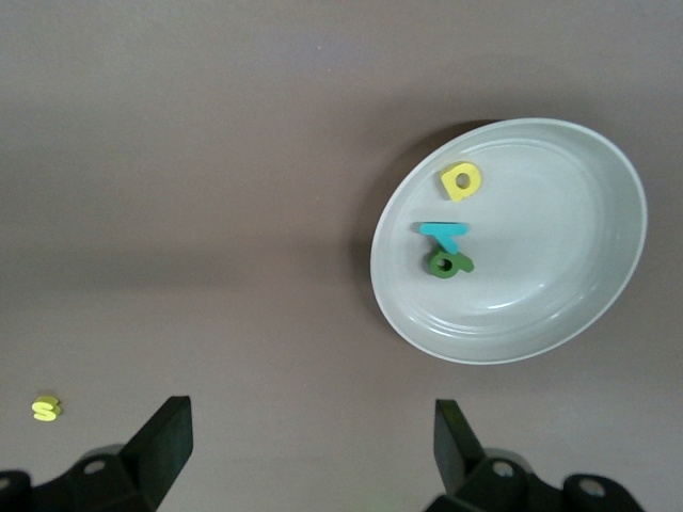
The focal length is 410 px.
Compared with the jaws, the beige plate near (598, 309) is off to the right.
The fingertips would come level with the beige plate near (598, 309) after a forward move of 0.160 m.
